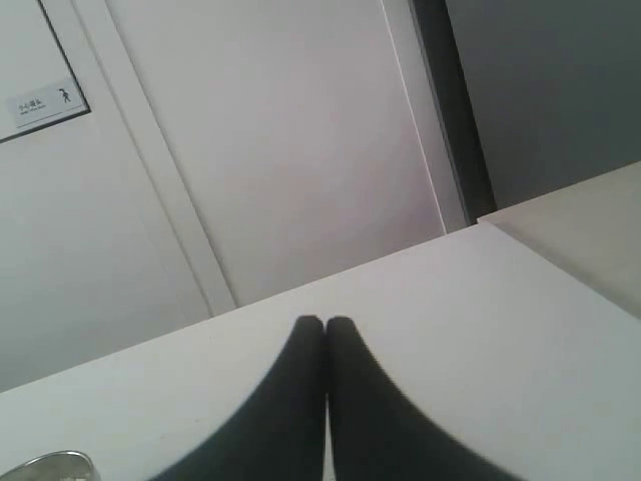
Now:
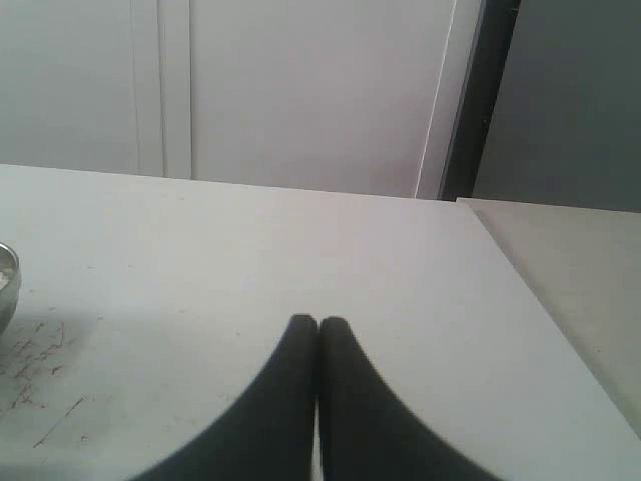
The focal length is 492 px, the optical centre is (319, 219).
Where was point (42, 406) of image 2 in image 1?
out of view
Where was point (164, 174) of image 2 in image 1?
[211, 317]
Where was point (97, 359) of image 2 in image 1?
out of view
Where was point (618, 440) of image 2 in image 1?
out of view
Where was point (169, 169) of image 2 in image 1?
[214, 310]
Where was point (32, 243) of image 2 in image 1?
[108, 431]
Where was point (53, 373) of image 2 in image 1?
out of view
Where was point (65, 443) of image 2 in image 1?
out of view
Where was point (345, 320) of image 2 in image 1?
on the gripper
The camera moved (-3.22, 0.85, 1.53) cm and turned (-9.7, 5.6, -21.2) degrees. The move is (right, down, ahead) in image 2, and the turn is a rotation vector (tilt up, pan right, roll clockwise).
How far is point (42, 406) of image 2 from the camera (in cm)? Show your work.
In image 1: out of view, so can't triangulate
Estimated depth ≈ 33.5 cm
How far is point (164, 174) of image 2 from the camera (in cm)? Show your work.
In image 1: (211, 317)
Lens distortion: small
Corrected for the turn = (211, 317) rotated by (9.7, -5.6, 21.2) degrees = (148, 181)
Shift in x = 148 − 164 = -16 px
Pixels from centre = 148 − 319 = -171 px
Depth = (focal length × move right − pixels from centre × move ahead) ÷ shift = (492 × (-3.22) − (-171) × 1.53) ÷ (-16) = (-1584.24 − (-261.63)) ÷ (-16) = -1322.61 ÷ (-16) = 82.7 cm
